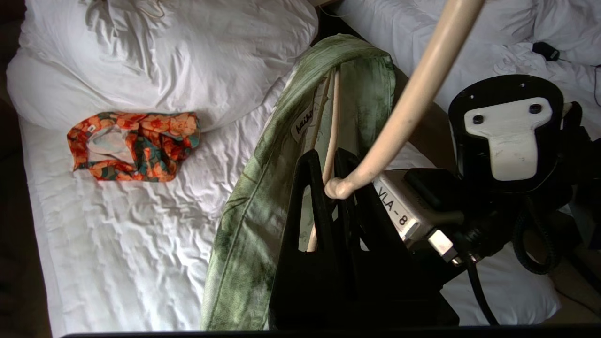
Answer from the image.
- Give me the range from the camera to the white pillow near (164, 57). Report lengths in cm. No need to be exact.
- Its depth is about 97 cm.
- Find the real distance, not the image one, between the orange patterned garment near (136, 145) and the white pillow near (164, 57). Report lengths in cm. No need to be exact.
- About 30 cm.
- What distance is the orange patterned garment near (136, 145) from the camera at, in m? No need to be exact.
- Close to 0.97 m.
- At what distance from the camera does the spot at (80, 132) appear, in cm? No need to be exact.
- 103 cm.
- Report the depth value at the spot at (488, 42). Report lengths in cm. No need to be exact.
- Close to 129 cm.
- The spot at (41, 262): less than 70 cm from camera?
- no
